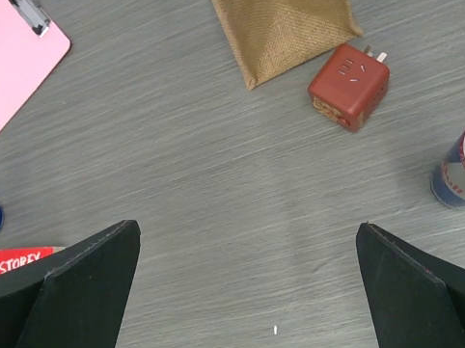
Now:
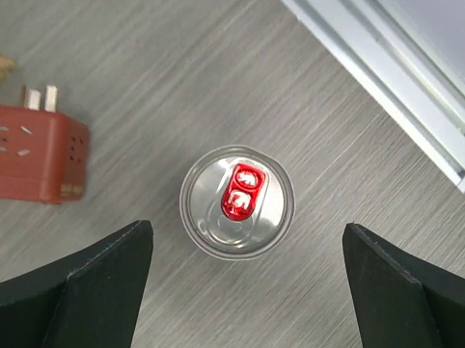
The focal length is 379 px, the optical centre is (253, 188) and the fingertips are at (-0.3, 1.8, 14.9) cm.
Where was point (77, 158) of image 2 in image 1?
[374, 103]
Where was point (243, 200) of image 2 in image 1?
out of view
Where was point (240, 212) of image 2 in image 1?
out of view
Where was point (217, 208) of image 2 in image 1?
out of view
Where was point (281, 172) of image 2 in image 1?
out of view
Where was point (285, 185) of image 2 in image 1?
out of view
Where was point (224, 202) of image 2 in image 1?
out of view
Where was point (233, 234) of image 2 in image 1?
out of view
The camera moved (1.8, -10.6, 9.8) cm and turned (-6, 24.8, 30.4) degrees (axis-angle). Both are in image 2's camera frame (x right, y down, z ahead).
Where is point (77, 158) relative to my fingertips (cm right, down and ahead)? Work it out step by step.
Match in image 1: (374, 103)
Lens distortion: small
Without the rotation = (374, 103) rotated by (6, -24.8, -30.4) degrees = (143, 55)
Shift in y = 55 - 158 = -103 px
Pixels from centre = 55 - 188 = -133 px
Depth = (focal length × move down - pixels from centre × move ahead) / shift = (379 × (-10.6) - (-133) × 9.8) / (-103) = (-4017.4 - (-1303.4)) / (-103) = -2714 / (-103) = 26.3 cm
Right of the camera = (x - centre x) × depth / focal length = (77 - 253) × 26.3 / 379 = -12.2 cm
Down from the camera = (y - centre y) × depth / focal length = (158 - 188) × 26.3 / 379 = -2.1 cm
Offset = (right, down, depth) - fingertips = (-12.2, -2.1, 26.3) - (-0.3, 1.8, 14.9) = (-11.9, -3.9, 11.4) cm
Between the fingers? no
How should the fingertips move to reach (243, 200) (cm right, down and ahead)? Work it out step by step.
Match in image 1: out of view, so can't triangulate
Estimated depth ≈ 16.5 cm
Right of the camera = (x - centre x) × depth / focal length = (243 - 253) × 16.5 / 379 = -0.4 cm
Down from the camera = (y - centre y) × depth / focal length = (200 - 188) × 16.5 / 379 = 0.5 cm
Offset = (right, down, depth) - fingertips = (-0.4, 0.5, 16.5) - (-0.3, 1.8, 14.9) = (-0.1, -1.3, 1.6) cm
Between the fingers? no
